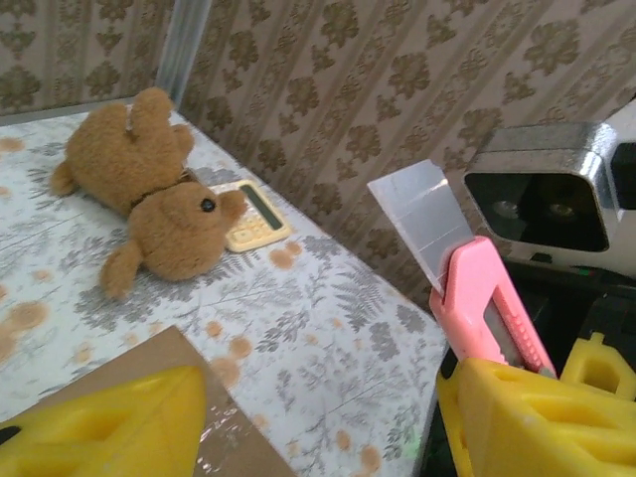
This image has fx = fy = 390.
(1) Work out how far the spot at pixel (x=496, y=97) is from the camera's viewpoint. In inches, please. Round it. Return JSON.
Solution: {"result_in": 23}
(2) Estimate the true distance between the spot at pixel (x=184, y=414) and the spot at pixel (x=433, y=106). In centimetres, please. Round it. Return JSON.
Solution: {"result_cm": 62}
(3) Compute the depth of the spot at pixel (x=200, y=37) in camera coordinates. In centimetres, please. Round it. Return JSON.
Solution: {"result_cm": 73}
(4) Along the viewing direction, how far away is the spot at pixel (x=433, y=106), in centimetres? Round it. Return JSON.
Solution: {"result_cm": 61}
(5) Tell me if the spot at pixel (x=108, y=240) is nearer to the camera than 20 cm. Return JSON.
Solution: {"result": false}
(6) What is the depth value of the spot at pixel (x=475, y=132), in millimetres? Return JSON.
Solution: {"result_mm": 603}
